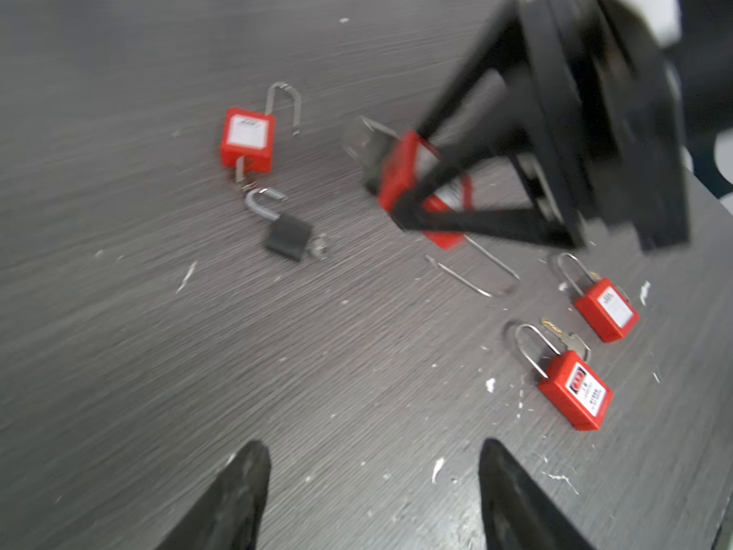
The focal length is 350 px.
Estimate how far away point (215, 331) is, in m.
0.232
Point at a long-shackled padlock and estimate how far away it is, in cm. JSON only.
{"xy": [602, 305], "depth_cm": 32.3}
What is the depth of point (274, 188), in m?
0.295
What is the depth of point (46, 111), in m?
0.264
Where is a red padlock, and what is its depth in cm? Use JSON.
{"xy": [249, 129], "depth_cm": 28.7}
